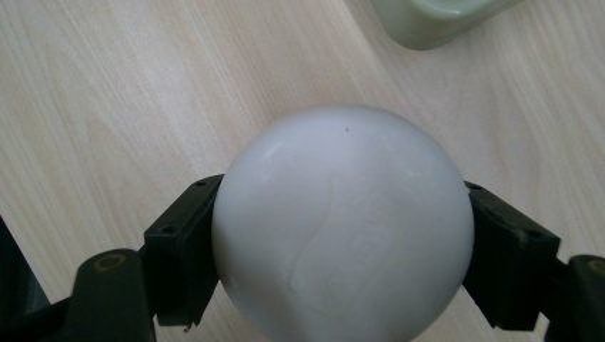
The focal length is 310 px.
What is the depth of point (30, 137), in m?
0.162
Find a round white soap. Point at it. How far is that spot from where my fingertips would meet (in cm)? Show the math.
Where the fingertips would meet: pixel (326, 188), depth ~ 11.2 cm
Round white soap: pixel (343, 223), depth ~ 6.8 cm
Ahead = object depth - fingertip depth = 6.8 - 11.2 = -4.4 cm
Right of the fingertips ~ 0.0 cm
Down from the fingertips ~ 0.5 cm
Straight-line distance = sqrt(ahead**2 + right**2 + down**2) = sqrt((-4.4)**2 + 0.0**2 + 0.5**2) = 4.4 cm
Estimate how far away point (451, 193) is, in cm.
7.3
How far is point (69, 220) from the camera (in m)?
0.164
